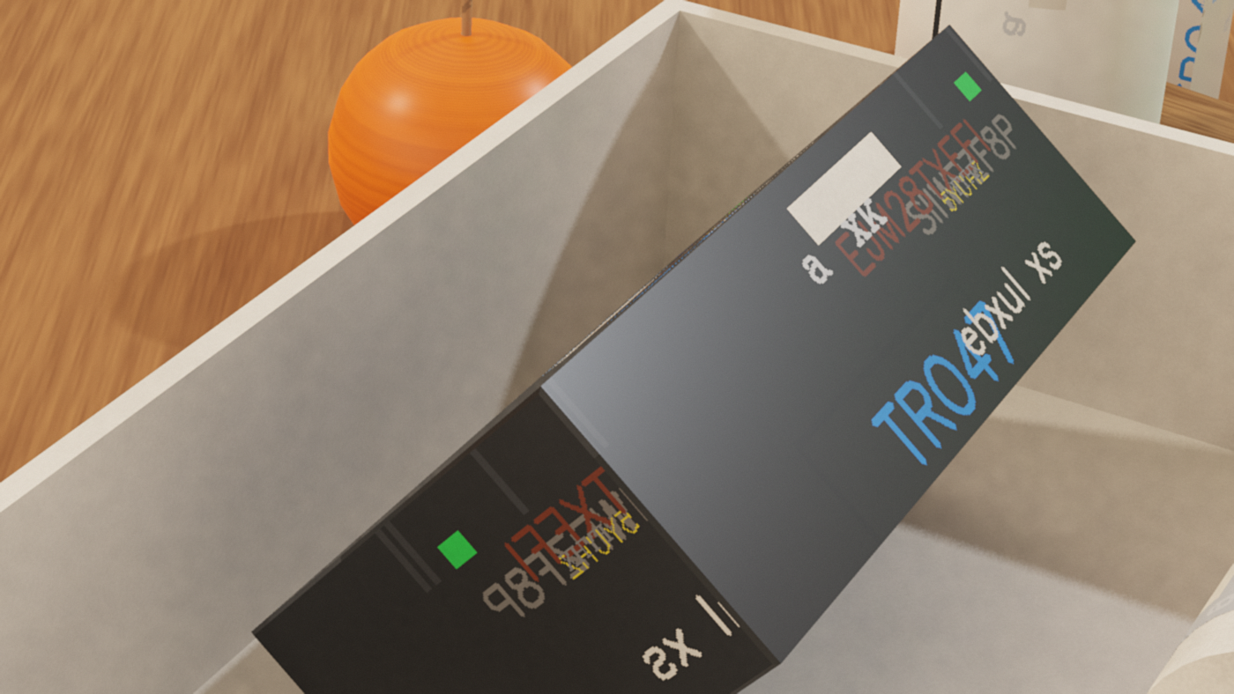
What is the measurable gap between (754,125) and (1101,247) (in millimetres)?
123

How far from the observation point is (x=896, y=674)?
1.891 ft

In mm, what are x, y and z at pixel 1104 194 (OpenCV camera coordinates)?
(109, -34, 642)

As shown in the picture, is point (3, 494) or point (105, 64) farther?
point (105, 64)

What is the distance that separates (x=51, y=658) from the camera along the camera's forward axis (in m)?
0.511

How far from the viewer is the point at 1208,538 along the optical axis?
0.624 metres

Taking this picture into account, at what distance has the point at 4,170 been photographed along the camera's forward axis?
75.1 centimetres

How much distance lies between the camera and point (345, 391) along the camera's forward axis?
22.87 inches

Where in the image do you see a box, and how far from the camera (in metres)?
(731, 420), 0.483 metres

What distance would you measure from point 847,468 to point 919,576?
0.117 m

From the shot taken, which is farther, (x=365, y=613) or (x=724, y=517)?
(x=365, y=613)

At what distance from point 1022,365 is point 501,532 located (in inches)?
4.70

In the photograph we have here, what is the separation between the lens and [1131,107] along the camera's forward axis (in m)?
0.682

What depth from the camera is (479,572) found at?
1.581ft

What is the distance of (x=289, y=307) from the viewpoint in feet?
1.809

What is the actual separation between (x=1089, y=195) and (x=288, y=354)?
166mm

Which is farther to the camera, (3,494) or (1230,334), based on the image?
(1230,334)

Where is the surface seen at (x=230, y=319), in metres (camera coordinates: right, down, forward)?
(-0.073, -0.005, 0.542)
